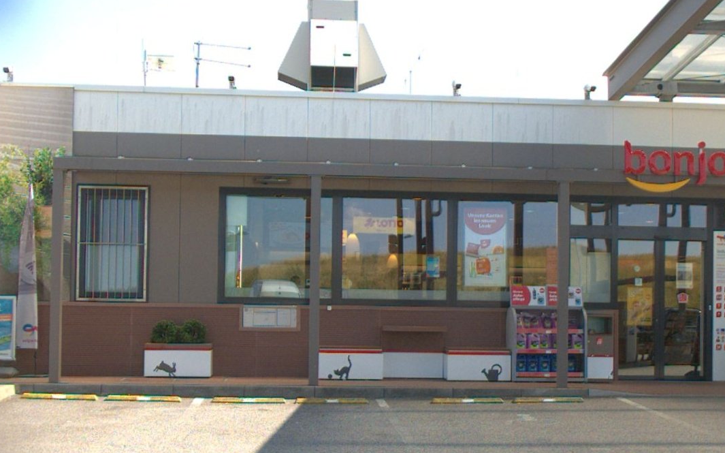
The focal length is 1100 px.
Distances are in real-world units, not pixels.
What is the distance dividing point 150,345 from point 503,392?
17.7 ft

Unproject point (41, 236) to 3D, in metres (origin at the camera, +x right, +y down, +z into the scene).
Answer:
(-5.01, 0.15, 17.23)

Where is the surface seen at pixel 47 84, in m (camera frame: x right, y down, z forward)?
(-4.92, -2.11, 17.40)

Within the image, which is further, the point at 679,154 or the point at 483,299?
the point at 483,299

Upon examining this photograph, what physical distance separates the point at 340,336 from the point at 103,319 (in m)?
3.71

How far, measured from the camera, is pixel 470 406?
14.5 m

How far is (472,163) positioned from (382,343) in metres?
3.13

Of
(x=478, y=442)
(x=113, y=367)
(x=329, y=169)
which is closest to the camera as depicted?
(x=478, y=442)

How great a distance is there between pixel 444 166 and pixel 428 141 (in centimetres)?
171

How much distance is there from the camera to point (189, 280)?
17374mm

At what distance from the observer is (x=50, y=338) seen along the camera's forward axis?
17.1m

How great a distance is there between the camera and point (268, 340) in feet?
57.1

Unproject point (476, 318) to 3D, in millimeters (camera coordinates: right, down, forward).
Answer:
(1839, 1415, 17648)

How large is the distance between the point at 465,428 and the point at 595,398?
3.72 m

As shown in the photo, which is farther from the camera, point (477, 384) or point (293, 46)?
point (293, 46)

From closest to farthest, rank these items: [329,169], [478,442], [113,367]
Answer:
[478,442]
[329,169]
[113,367]

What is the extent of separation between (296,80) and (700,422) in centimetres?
1036

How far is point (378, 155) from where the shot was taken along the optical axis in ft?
58.2

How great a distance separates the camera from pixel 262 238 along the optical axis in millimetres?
21716

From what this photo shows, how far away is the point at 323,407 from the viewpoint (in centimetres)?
1441

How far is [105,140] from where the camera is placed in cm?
1744

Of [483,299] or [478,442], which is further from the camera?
[483,299]

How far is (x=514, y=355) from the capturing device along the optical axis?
1708 centimetres
